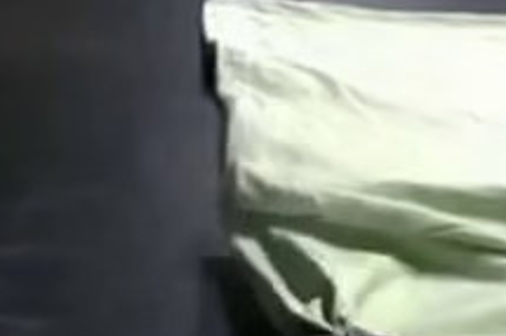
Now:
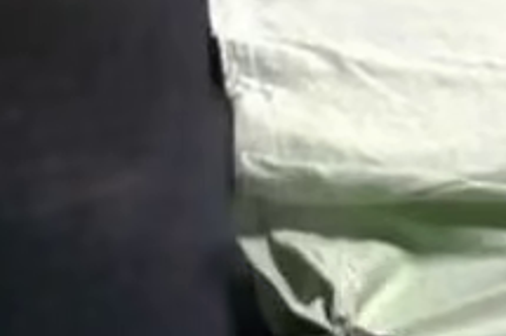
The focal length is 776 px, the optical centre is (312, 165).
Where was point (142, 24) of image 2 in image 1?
[31, 86]
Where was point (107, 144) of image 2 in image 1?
out of view
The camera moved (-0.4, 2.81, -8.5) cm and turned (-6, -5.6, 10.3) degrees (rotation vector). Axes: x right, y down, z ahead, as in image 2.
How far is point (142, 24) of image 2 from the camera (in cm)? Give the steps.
Match in image 1: (31, 86)
Lens distortion: small
Without the rotation = (31, 86) rotated by (6, 5.6, -10.3) degrees = (94, 51)
Shift in x = 94 - 142 = -48 px
Pixels from centre = 94 - 312 = -218 px
Depth = (focal length * move right - pixels from centre * move ahead) / shift = (776 * (-0.4) - (-218) * (-8.5)) / (-48) = (-310.4 - 1853) / (-48) = -2163.4 / (-48) = 45.1 cm
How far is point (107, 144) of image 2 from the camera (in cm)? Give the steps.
Match in image 1: out of view, so can't triangulate
Estimated depth ~ 34.2 cm
